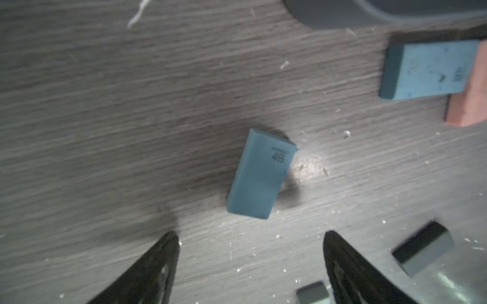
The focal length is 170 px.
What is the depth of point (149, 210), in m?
0.093
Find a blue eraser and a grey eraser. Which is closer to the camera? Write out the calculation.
Blue eraser: at (267, 154), depth ≈ 8.4 cm
Grey eraser: at (313, 293), depth ≈ 13.6 cm
Comparison: 8.4 < 13.6
Closer: blue eraser
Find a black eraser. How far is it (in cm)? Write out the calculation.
Location: (432, 241)
Opposite edges: (413, 234), (433, 261)
Size in pixels = √((433 − 413)² + (261 − 234)²) = 34 px
Real size ≈ 2.7 cm
Depth = focal length × real size ÷ size in pixels = 170 × 2.7 ÷ 34 = 13.5 cm
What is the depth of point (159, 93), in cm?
7.6
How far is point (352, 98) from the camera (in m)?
0.093
